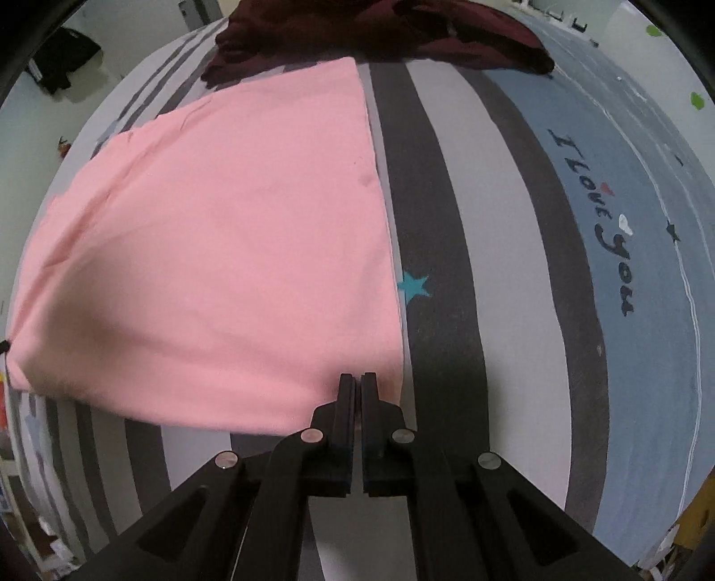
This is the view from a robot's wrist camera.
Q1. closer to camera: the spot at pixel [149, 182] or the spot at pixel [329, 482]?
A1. the spot at pixel [329, 482]

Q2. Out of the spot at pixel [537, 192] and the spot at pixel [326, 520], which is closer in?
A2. Pretty sure it's the spot at pixel [326, 520].

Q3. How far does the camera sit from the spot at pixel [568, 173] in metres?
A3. Its depth is about 0.152 m.

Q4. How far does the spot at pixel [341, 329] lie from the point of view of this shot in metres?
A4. It's about 0.134 m away.

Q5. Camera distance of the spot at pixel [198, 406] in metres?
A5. Somewhere near 0.128 m.

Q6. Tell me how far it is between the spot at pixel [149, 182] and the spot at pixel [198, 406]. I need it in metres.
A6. About 0.210 m apart.

